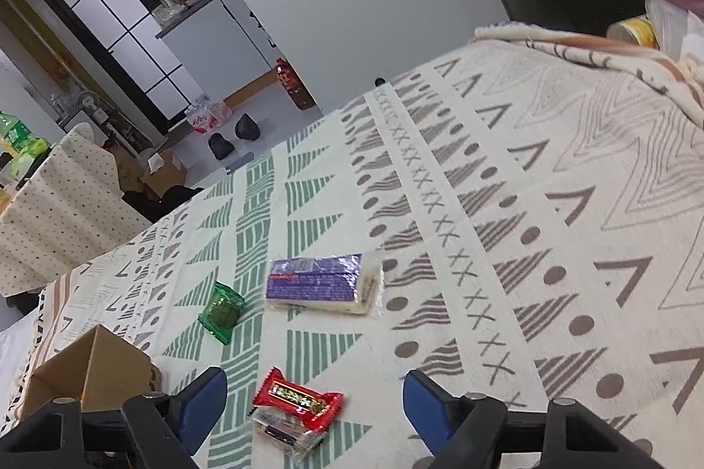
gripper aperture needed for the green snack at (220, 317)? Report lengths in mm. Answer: 36 millimeters
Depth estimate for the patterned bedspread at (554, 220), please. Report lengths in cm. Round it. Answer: 28 centimeters
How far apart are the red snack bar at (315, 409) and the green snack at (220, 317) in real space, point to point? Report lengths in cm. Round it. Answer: 17 centimeters
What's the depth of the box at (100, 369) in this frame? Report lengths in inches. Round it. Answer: 14 inches
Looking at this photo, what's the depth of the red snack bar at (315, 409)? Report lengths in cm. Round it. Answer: 29 centimeters
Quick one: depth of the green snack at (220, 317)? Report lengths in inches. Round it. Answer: 17 inches
